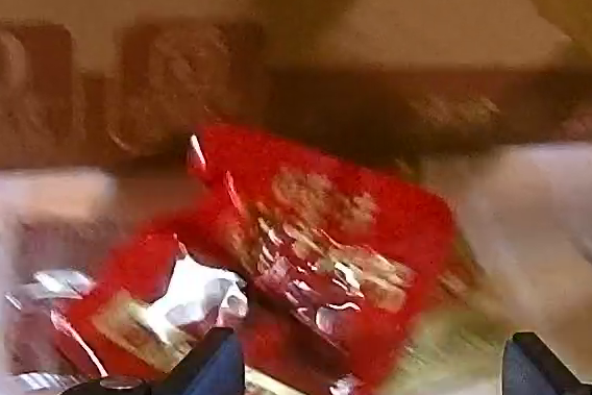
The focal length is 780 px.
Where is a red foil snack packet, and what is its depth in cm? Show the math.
Location: (315, 254)
Opposite edges: (173, 216), (381, 384)
Apparent span = √((381 − 173)² + (384 − 216)²) = 267 px
Actual span ≈ 6.2 cm
Distance from the camera = focal length × actual span ÷ apparent span = 780 × 6.2 ÷ 267 = 18.1 cm
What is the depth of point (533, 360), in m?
0.12
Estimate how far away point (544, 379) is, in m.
0.12
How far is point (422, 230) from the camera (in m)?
0.19
